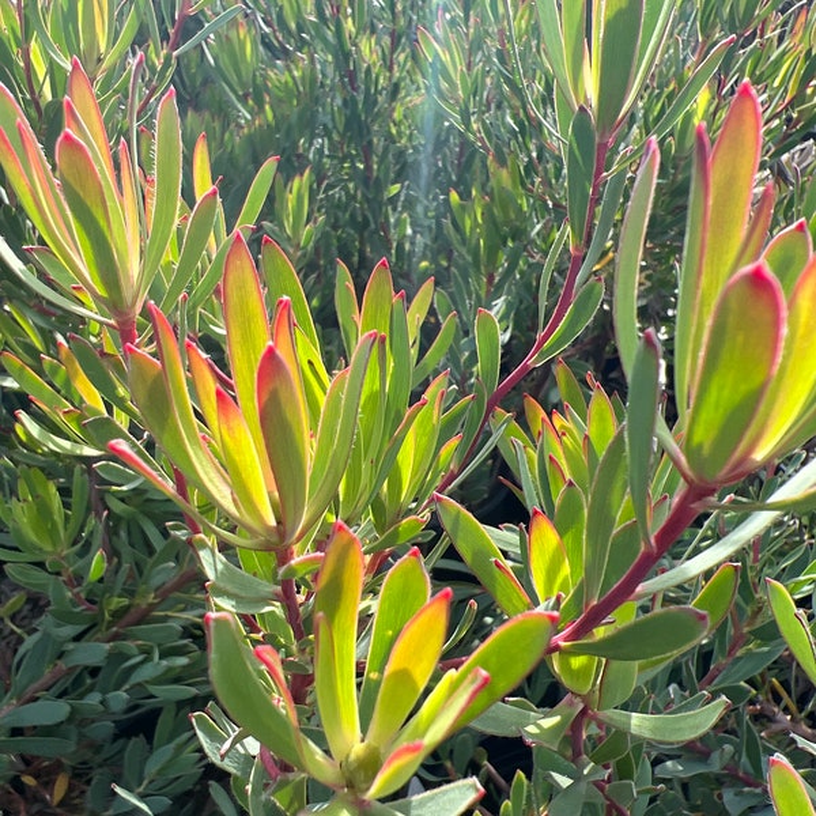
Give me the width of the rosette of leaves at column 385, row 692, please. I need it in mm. 76 mm
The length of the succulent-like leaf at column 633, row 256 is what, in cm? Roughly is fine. 5 cm
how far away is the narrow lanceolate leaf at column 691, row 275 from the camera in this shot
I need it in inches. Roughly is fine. 10 in
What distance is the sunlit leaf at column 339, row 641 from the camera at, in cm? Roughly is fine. 28 cm
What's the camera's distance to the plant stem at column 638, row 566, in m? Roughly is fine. 0.28 m
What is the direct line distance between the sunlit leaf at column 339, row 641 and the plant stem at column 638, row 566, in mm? 67 mm
